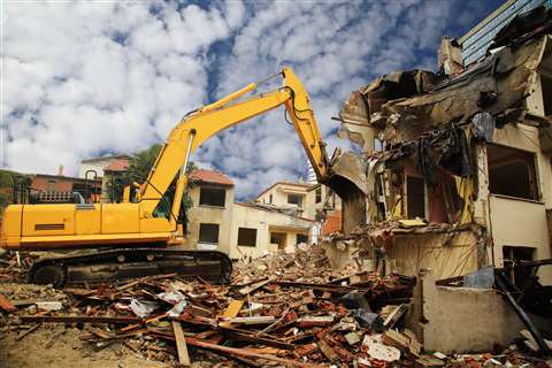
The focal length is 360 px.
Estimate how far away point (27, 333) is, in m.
5.680
